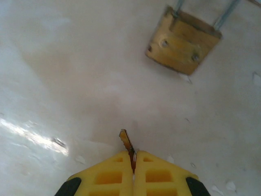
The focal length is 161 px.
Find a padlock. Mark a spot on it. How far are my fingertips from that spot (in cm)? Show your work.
Where the fingertips would meet: pixel (131, 160), depth ≈ 9.3 cm
Padlock: pixel (183, 41), depth ≈ 7.7 cm
Ahead = object depth - fingertip depth = 7.7 - 9.3 = -1.6 cm
Right of the fingertips ≈ 2.5 cm
Down from the fingertips ≈ -6.3 cm
Straight-line distance = √(ahead² + right² + down²) = √((-1.6)² + 2.5² + (-6.3)²) = 7.0 cm
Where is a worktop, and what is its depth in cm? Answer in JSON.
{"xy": [60, 60], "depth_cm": 9.1}
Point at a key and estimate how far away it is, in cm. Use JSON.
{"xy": [126, 141], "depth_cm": 9.8}
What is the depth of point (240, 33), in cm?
10.2
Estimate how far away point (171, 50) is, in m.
0.081
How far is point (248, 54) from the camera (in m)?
0.103
